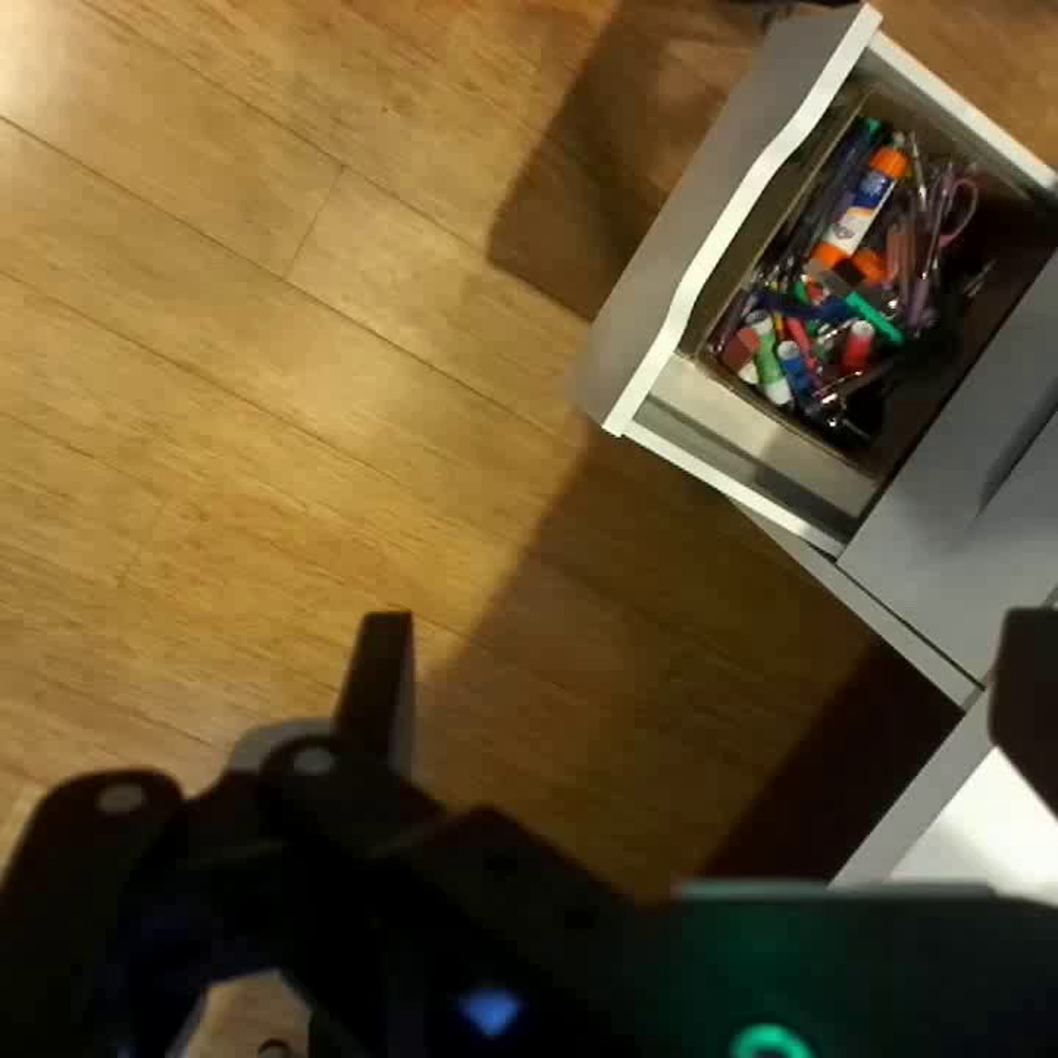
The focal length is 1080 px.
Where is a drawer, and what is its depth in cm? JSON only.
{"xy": [764, 460], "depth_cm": 89.6}
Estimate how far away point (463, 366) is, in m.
1.23
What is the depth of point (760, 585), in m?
1.39
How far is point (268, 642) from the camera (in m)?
1.32
